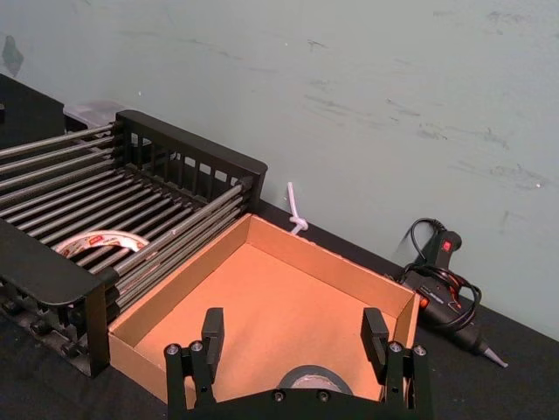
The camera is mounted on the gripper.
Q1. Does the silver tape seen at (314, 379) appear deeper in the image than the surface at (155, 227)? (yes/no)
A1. No

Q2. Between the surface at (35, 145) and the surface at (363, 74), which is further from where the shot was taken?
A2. The surface at (363, 74)

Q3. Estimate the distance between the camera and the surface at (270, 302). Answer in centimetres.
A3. 34.7 centimeters

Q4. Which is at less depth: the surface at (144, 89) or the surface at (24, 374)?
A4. The surface at (24, 374)

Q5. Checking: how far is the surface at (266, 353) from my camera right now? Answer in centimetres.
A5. 29.6 centimeters

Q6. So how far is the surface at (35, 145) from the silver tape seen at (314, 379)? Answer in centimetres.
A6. 34.1 centimeters

